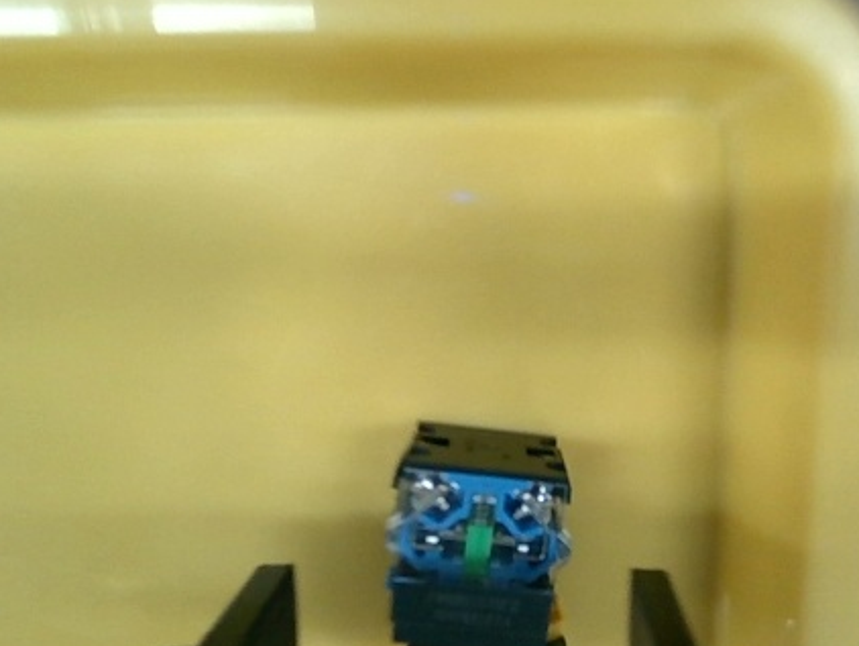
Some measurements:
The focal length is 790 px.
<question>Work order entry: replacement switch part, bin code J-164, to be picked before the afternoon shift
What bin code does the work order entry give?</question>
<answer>J-164</answer>
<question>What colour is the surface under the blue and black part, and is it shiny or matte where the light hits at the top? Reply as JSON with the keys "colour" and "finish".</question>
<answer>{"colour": "yellow", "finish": "shiny"}</answer>
<question>to get to the spot near (473, 579), which way does the gripper go and how far on each axis
Reply in plain English.</question>
<answer>0.1 inches right, 0.3 inches up and 0.2 inches back in the hand's frame.</answer>
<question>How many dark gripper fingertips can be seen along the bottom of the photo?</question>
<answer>Two dark gripper fingertips can be seen.</answer>
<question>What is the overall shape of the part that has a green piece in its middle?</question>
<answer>Boxy, like a small block</answer>
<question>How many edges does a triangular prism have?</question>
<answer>Nine edges</answer>
